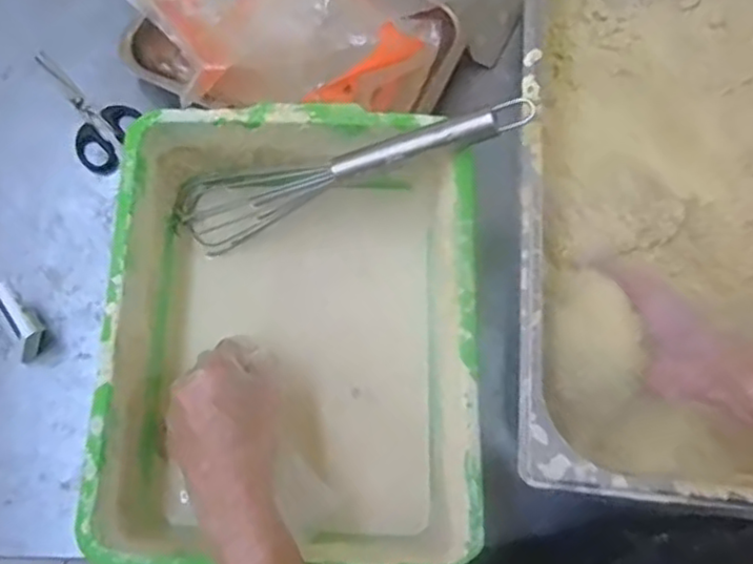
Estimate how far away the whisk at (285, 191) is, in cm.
58.5
